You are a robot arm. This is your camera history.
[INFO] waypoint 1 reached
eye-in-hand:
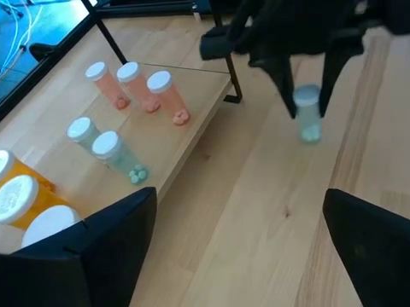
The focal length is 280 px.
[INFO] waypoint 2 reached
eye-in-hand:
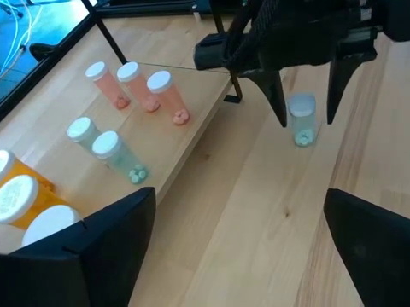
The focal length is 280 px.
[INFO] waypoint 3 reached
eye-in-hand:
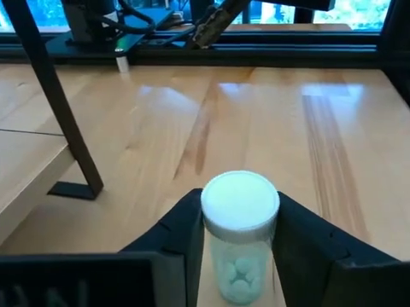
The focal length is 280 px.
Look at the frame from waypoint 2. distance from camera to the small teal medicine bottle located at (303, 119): 27.0 cm
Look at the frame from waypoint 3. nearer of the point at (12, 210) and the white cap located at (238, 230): the white cap located at (238, 230)
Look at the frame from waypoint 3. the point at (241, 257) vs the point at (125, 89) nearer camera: the point at (241, 257)
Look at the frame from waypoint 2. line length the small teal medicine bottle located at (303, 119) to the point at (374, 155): 8.5 cm
